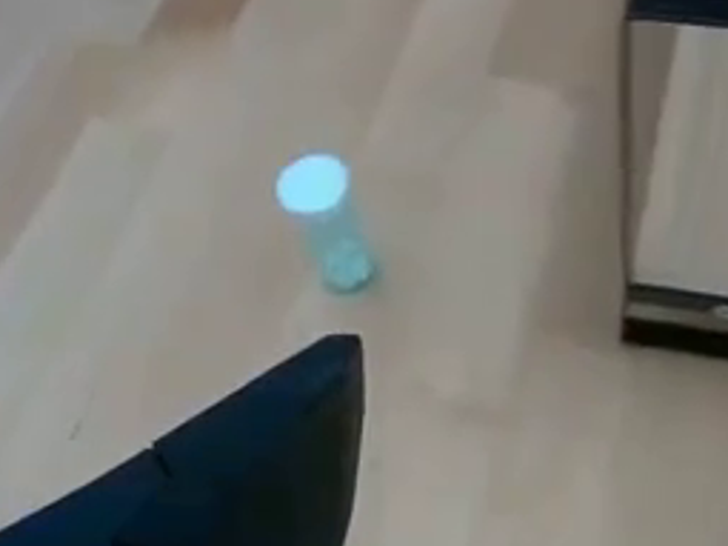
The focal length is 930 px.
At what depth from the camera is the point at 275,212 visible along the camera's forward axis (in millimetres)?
422

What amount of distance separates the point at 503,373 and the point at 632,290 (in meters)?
0.07

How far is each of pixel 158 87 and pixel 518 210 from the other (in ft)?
0.66

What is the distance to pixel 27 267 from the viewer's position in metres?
0.43

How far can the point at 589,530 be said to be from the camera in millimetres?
318

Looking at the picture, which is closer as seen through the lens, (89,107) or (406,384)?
(406,384)

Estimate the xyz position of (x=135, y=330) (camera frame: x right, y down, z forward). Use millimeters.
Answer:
(-94, 23, 403)

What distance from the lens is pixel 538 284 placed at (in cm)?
37.5

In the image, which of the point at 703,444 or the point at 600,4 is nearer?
the point at 703,444

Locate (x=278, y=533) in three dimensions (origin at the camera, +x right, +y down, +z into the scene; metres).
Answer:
(-0.007, 0.022, 0.081)

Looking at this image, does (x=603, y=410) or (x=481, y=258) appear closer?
(x=603, y=410)

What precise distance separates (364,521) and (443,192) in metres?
0.15

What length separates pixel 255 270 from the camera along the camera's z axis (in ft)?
1.34

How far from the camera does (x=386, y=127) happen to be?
0.44m

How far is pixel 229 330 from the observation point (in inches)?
15.50

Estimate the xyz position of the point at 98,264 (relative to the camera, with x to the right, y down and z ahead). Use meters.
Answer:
(-0.115, -0.004, 0.426)

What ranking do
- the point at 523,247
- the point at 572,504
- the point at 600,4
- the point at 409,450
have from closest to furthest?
the point at 572,504 → the point at 409,450 → the point at 523,247 → the point at 600,4

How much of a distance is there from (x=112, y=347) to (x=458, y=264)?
14.7cm

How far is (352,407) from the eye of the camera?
10.4 centimetres

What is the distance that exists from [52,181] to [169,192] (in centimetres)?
6.1

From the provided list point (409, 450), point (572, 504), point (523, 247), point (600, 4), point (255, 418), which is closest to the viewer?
point (255, 418)

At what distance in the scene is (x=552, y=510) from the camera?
32.5cm

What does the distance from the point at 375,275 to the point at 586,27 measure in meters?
0.17
